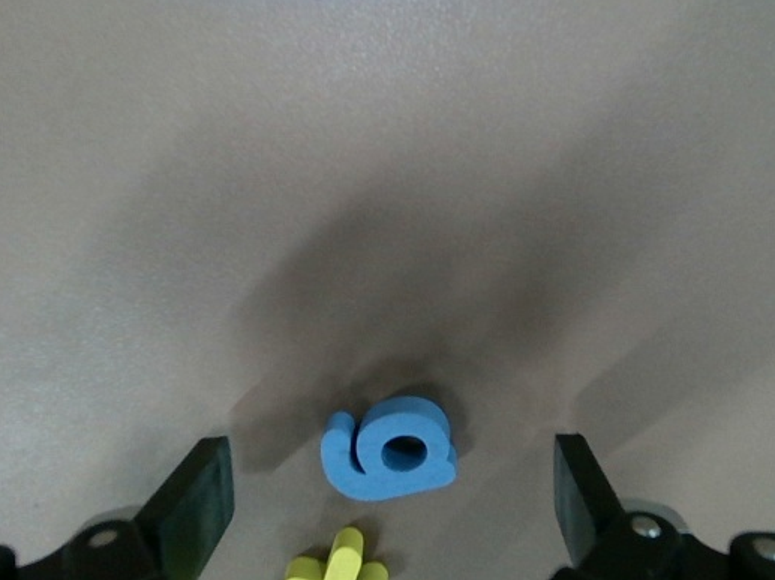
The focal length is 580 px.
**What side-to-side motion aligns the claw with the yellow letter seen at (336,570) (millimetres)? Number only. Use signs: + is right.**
-15

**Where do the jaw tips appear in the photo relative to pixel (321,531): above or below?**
above

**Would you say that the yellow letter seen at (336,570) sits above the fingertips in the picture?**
no

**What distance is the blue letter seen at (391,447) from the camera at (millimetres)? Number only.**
150

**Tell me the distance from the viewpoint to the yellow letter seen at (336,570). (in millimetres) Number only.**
154

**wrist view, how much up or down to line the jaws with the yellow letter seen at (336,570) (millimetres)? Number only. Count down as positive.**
28

